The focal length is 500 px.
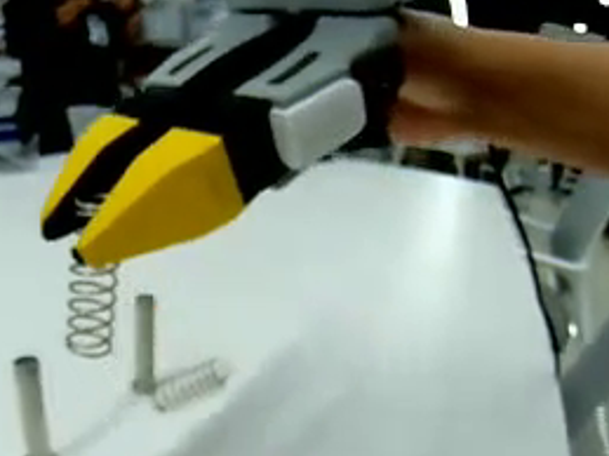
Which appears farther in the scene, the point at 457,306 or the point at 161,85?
the point at 457,306

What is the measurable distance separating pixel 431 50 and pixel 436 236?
588 mm

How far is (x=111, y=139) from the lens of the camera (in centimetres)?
14.6

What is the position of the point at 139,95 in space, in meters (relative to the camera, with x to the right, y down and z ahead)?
(-0.057, -0.049, 0.168)

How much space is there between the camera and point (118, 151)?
0.148 metres

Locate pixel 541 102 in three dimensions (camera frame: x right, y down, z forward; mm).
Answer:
(119, -61, 219)

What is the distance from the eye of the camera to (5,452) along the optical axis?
18.7cm

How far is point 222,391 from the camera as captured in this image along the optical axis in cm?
27.8

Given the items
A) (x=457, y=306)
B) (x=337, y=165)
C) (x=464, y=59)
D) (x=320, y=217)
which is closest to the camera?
(x=464, y=59)

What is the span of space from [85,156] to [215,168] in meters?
0.045

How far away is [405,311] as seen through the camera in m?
0.439

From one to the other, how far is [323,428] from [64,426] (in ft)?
0.453

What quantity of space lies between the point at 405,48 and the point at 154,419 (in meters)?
0.215

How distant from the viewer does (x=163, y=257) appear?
0.499m

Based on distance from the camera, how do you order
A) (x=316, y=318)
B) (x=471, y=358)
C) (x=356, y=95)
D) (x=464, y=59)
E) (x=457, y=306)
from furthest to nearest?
(x=457, y=306)
(x=316, y=318)
(x=471, y=358)
(x=464, y=59)
(x=356, y=95)

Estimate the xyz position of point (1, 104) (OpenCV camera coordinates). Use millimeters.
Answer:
(-1478, -671, 2132)

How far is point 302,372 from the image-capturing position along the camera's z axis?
0.313m

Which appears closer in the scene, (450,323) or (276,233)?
(450,323)

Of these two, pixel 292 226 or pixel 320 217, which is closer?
pixel 292 226

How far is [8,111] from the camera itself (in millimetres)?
2180

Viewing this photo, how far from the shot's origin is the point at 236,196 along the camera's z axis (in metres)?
0.142

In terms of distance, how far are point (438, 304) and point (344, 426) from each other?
0.237m

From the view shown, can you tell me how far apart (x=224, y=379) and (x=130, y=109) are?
7.22 inches
